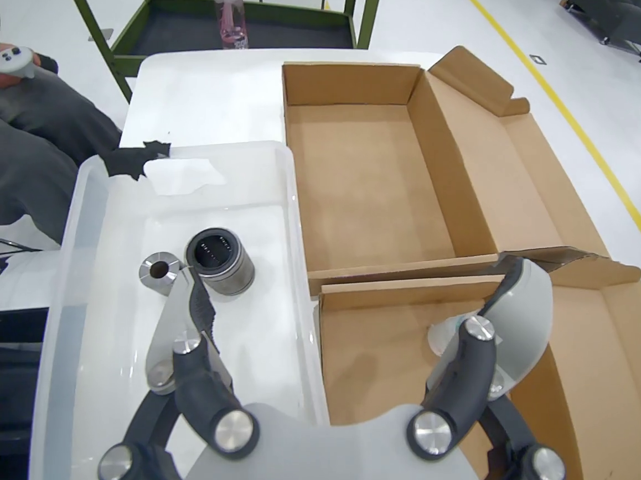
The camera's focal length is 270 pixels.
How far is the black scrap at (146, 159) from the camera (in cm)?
27.4
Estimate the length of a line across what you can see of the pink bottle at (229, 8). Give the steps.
Real size ≈ 7.5 cm
Opposite edges: (216, 10), (244, 6)
Size in pixels = √((244 − 216)² + (10 − 6)²) = 28 px
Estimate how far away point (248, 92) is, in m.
0.433
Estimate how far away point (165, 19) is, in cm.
79.1
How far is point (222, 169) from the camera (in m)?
0.282
